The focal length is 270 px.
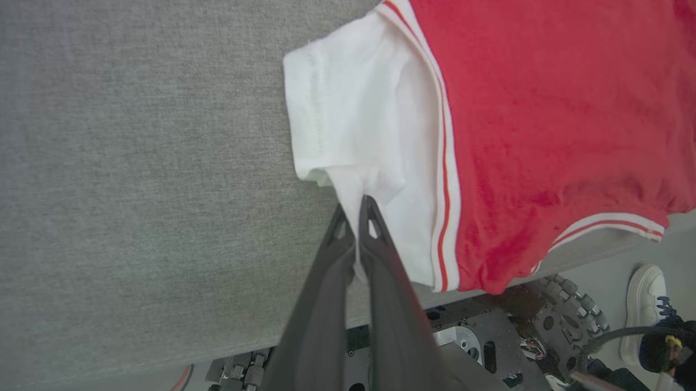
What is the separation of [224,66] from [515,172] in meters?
0.167

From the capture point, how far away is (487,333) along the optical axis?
0.443m

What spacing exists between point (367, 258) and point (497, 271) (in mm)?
116

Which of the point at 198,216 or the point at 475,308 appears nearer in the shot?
the point at 198,216

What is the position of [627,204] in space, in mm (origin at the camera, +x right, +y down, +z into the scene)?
(212, 7, 194)

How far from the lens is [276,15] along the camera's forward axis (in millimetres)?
118

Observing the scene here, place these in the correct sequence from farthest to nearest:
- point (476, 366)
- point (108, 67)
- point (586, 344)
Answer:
point (586, 344) → point (476, 366) → point (108, 67)

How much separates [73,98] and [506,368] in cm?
61.8

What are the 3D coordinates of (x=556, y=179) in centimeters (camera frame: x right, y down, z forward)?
(12.9, -1.0, 16.3)

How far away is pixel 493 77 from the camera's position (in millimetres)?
150

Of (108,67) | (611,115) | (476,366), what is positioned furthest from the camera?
(476,366)

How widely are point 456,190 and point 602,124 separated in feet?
0.412

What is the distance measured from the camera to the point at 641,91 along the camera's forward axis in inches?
7.24

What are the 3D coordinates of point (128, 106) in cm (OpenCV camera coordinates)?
(-9.2, -3.8, 10.8)

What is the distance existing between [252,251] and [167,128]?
0.068 m

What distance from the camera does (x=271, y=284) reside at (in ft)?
0.462

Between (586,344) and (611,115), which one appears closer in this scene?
(611,115)

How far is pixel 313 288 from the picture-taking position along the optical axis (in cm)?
6.7

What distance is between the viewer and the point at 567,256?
0.209 metres

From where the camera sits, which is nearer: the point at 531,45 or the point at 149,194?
the point at 149,194

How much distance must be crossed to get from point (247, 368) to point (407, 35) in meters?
0.377

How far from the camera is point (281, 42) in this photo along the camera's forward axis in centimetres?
12.0

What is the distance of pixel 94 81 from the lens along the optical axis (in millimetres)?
104
